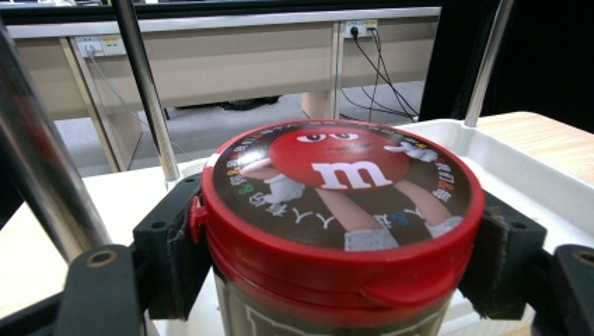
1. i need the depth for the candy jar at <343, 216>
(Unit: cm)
Maybe 6.2 centimetres.
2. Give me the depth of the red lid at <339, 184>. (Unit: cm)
Maybe 7.3 centimetres.
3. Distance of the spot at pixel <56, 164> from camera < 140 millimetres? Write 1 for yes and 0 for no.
1
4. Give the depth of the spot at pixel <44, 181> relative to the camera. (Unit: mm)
69 millimetres.
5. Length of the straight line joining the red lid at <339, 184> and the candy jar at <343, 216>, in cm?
Around 1.2 centimetres.
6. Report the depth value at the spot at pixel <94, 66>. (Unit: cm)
121.4 centimetres, roughly.
